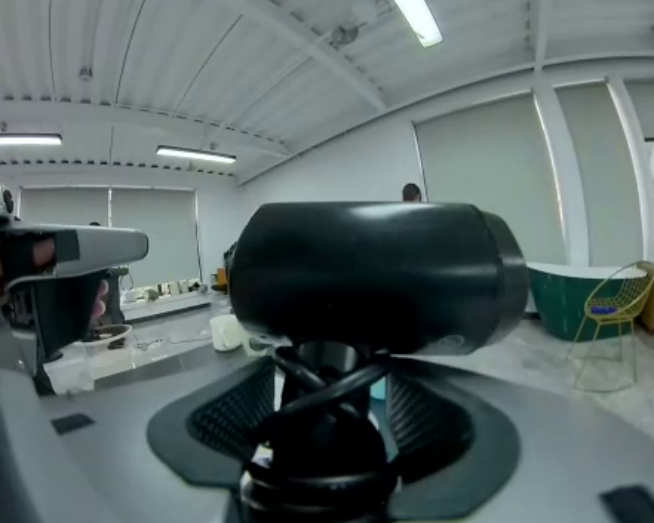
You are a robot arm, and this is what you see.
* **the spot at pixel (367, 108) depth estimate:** 2.539 m
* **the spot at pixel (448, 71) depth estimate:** 1.796 m
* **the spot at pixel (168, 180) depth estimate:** 3.619 m
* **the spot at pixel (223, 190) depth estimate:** 4.452 m
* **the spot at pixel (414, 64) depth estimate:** 1.737 m
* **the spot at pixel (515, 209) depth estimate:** 1.917 m
